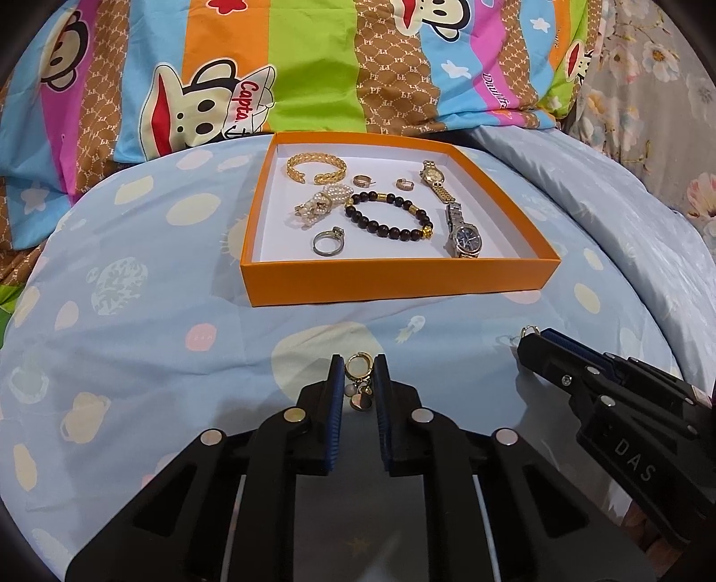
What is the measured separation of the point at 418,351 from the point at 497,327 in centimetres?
5.6

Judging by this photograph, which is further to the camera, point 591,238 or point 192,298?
point 591,238

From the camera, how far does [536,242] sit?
0.181 m

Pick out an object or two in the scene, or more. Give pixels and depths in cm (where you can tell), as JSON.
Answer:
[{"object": "bead bracelet", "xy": [389, 215]}, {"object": "silver ring", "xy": [326, 244]}, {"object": "colourful cartoon quilt", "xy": [313, 67], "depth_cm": 31.2}, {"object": "gold bangle", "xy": [315, 168]}, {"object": "orange box", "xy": [398, 281], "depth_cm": 14.4}, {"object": "gold hoop earring", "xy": [358, 365]}]

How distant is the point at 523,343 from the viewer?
0.420 feet

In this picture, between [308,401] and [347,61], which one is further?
[347,61]

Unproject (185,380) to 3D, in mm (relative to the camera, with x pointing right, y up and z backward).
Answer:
(-84, -43, -110)

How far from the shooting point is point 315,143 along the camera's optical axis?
0.860ft

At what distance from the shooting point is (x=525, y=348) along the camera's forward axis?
5.01 inches

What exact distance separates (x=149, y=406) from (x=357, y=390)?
0.104 meters

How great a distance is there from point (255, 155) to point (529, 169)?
0.380 m

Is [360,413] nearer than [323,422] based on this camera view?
No

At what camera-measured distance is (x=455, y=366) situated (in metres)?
0.132

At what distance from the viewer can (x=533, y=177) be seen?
0.329 m

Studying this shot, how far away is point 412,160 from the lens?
293 millimetres

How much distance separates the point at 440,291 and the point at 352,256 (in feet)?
0.196

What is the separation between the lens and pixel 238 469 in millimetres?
63

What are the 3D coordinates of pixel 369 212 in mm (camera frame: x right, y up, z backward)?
(9, 62, -212)
